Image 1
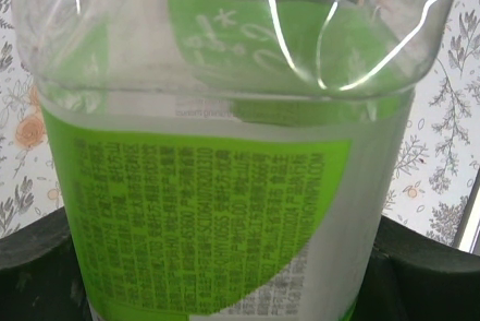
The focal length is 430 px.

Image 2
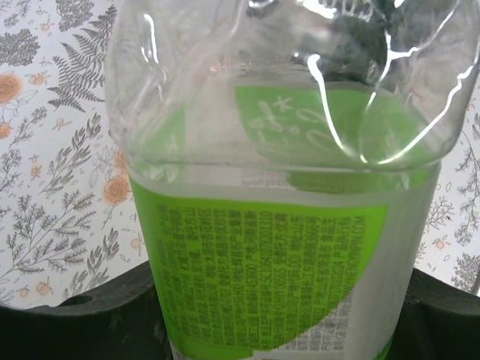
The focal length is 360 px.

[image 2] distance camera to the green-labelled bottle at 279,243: 0.060 metres
